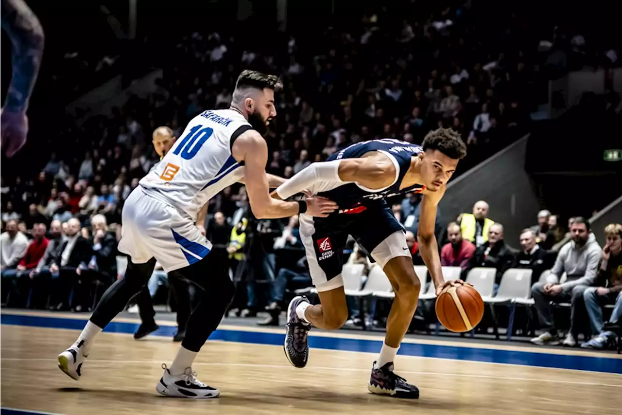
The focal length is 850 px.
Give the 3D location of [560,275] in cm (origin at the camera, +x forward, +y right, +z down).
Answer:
(922, 271, 74)

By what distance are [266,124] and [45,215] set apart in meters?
11.7

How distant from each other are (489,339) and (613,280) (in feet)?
4.84

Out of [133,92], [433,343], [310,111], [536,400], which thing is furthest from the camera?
[133,92]

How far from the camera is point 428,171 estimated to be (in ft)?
15.1

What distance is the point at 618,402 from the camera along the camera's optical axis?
4.57 m

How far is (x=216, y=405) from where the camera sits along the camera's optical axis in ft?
13.3

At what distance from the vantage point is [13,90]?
16.4 m

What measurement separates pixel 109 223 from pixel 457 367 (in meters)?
8.47

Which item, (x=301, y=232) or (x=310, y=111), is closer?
(x=301, y=232)

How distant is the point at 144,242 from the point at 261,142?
0.80 m

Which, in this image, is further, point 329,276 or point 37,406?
point 329,276

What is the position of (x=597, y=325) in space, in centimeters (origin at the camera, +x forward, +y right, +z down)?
(847, 287, 118)

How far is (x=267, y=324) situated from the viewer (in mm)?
10312

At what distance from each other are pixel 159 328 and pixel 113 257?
3250mm

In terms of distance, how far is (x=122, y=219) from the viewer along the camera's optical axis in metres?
4.50

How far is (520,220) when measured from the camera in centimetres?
1259

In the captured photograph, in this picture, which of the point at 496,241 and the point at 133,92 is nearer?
the point at 496,241

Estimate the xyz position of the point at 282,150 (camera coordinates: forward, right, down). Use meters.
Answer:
(14.83, -0.50, -1.00)

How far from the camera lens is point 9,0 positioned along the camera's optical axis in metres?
13.9

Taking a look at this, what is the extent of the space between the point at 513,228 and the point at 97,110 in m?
11.7

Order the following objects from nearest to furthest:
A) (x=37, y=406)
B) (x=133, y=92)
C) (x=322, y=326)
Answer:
(x=37, y=406)
(x=322, y=326)
(x=133, y=92)

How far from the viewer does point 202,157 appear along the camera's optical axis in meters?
4.37
